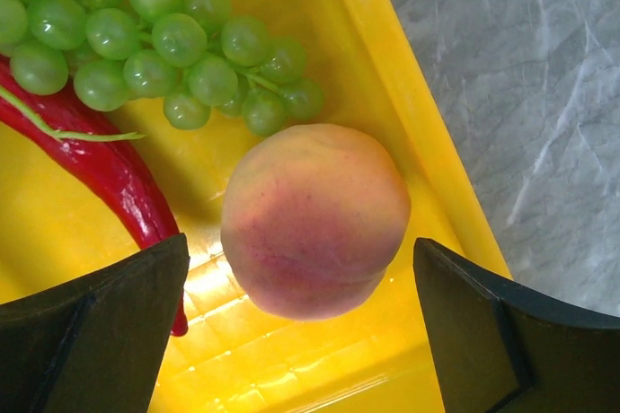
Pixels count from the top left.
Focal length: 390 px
fingertips to the yellow tray seen at 254,363 under 7 centimeters? (yes/no)
Answer: No
